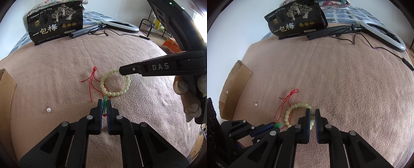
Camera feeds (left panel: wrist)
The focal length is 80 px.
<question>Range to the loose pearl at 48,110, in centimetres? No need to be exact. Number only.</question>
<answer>11</answer>
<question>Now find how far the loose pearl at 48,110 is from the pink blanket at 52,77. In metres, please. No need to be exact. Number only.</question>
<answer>0.08</answer>
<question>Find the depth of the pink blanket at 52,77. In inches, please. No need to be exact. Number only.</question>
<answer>6</answer>
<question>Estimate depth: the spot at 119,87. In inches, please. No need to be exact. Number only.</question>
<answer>6</answer>
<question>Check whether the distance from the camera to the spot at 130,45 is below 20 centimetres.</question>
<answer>Nope</answer>
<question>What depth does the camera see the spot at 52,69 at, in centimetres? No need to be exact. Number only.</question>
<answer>17</answer>
